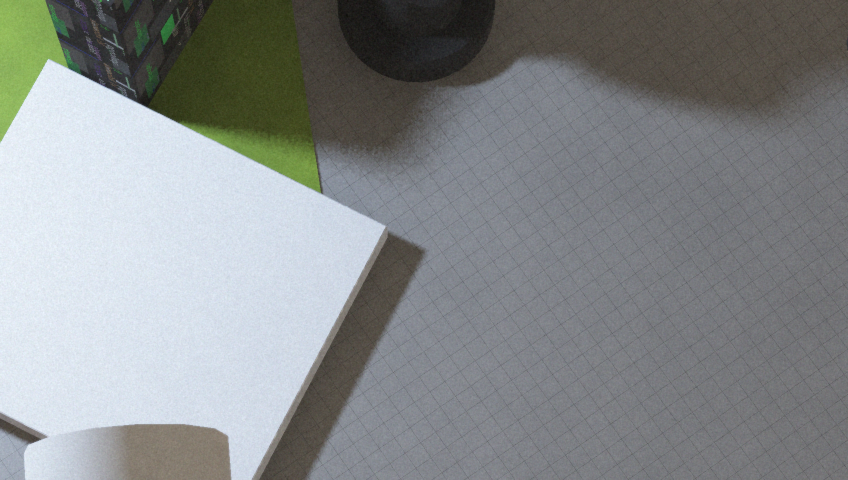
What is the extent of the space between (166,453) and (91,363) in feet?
2.08

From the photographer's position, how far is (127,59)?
1.84 m

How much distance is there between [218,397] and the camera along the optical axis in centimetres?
187.1

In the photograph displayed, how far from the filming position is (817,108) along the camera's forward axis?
1.96 m

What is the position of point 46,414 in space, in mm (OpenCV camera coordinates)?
(-243, 112, 1867)

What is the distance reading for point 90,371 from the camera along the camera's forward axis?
187.5cm

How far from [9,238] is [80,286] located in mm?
57

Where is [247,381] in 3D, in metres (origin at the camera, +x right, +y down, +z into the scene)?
(-0.114, 0.091, 1.874)

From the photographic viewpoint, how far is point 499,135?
195.3 cm

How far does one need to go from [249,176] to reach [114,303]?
0.400ft

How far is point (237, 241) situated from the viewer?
1898 millimetres

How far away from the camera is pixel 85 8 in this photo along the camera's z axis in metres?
1.77

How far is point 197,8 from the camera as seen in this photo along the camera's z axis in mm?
1940

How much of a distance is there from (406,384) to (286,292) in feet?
0.33

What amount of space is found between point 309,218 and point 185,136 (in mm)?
99

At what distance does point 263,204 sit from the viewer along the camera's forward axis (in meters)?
1.90

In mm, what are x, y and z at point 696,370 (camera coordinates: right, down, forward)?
(179, 86, 1913)

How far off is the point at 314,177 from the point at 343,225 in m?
0.06
